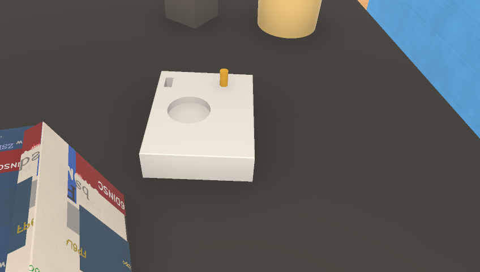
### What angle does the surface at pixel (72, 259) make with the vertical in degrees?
~24 deg

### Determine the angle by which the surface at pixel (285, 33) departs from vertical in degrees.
~3 deg

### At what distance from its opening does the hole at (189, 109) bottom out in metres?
~0.006 m

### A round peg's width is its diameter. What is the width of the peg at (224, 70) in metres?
~0.006 m

